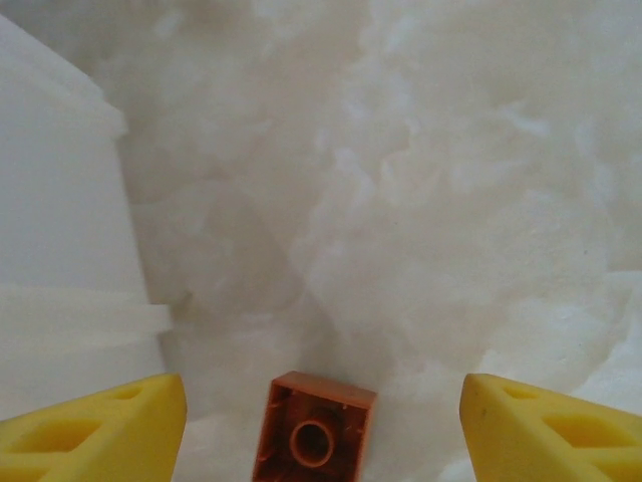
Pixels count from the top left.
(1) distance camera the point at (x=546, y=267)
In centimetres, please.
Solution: It's roughly 12.8 centimetres from the lens.
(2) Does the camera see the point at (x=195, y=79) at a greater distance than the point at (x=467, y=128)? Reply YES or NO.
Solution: YES
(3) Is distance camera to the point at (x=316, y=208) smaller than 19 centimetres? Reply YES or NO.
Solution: YES
